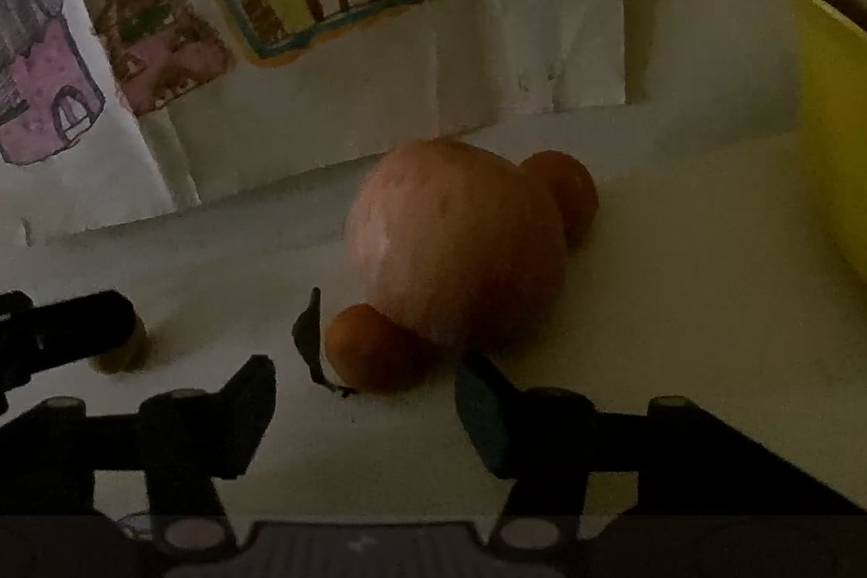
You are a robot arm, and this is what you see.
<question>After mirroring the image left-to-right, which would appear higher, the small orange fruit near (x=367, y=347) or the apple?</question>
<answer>the apple</answer>
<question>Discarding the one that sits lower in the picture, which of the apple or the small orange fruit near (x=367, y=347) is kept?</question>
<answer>the apple</answer>
